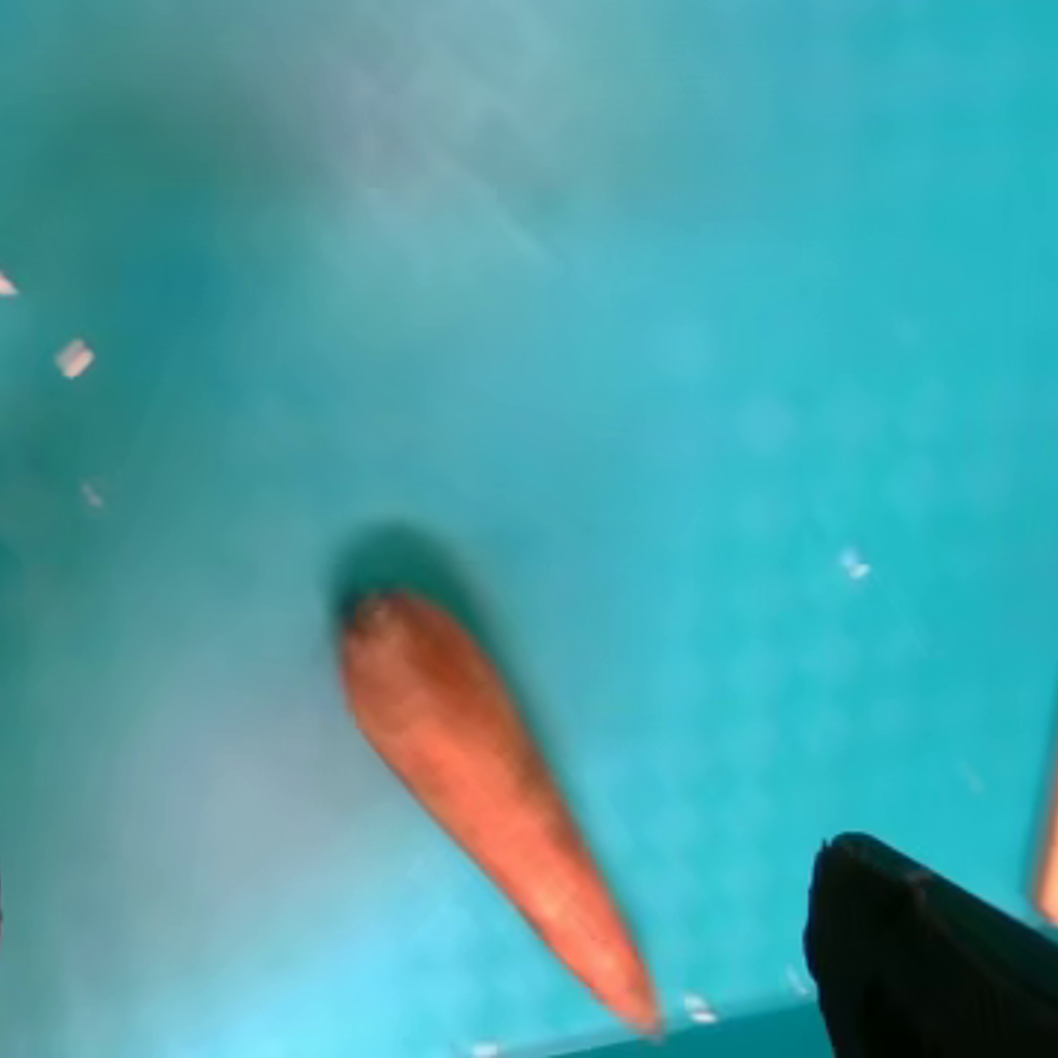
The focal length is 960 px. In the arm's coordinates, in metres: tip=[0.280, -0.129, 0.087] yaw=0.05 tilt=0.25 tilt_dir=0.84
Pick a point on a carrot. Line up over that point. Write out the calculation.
Carrot: at (433, 706)
Spot straight below the gripper: (316, 576)
Gap right in the picture ≈ 0.020 m
Gap up in the picture ≈ -0.020 m
Picture right, in the arm's axes = (cos(yaw), sin(yaw)) = (cos(0.05), sin(0.05)) = (0.999, 0.050)
Picture up, in the arm's axes = (-sin(yaw), cos(yaw)) = (-0.050, 0.999)
Move = gap right × picture right + gap up × picture up = 0.020 × (0.999, 0.050) + (-0.020) × (-0.050, 0.999) = (0.021, -0.019) m
New position = tip + move = (0.280, -0.129) + (0.021, -0.019) = (0.301, -0.148) m
Length of the move = √(0.021² + (-0.019)²) = 0.028 m
Already lined up (within 0.02 m)? 0.028 ≥ 0.02, so no
